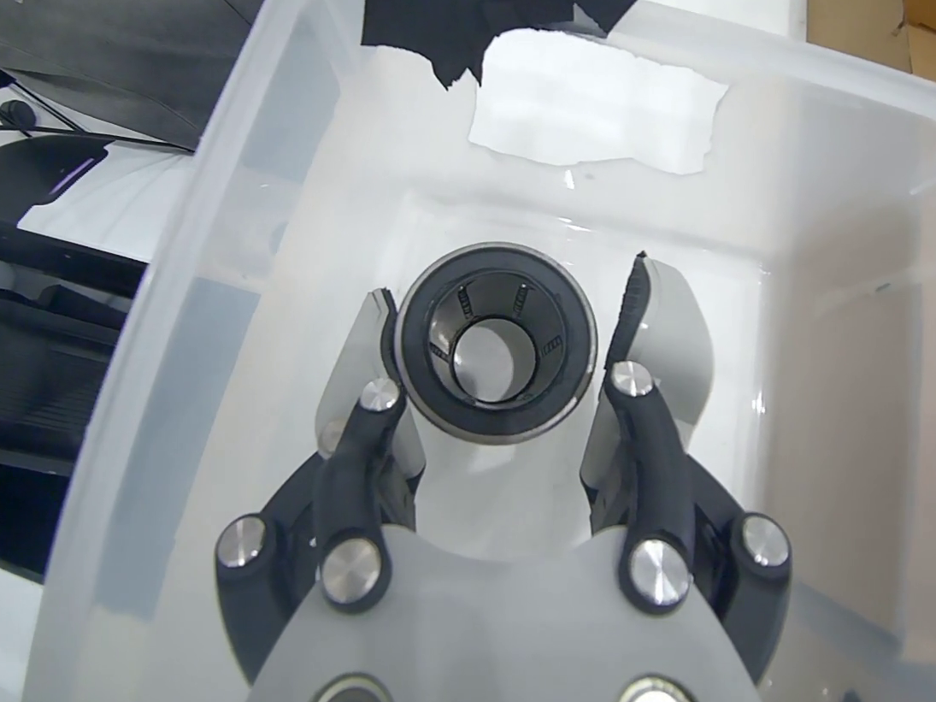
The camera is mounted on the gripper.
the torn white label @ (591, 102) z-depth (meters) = 0.121
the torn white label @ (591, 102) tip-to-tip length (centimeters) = 7.1
